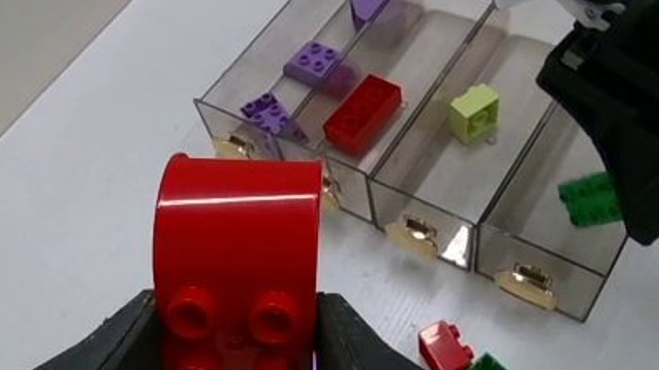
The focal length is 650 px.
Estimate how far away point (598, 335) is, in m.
0.415
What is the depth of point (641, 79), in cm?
28.4
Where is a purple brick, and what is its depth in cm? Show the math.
Position in the image: (313, 59)
Edge pixels: (295, 79), (328, 46)
Span in the image = sqrt((328 - 295)**2 + (79 - 46)**2) = 47 px
Actual span ~ 4.1 cm
Distance from the camera = focal length * actual span / span in the image = 650 * 4.1 / 47 = 56.7 cm
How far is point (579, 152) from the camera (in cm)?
48.5
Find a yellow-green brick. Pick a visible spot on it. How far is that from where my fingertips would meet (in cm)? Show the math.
Where the fingertips would meet: pixel (238, 305), depth ~ 14.9 cm
Yellow-green brick: pixel (476, 109), depth ~ 48.6 cm
Ahead = object depth - fingertip depth = 48.6 - 14.9 = 33.7 cm
Right of the fingertips ~ 16.5 cm
Down from the fingertips ~ -11.0 cm
Distance = sqrt(ahead**2 + right**2 + down**2) = sqrt(33.7**2 + 16.5**2 + (-11.0)**2) = 39.1 cm
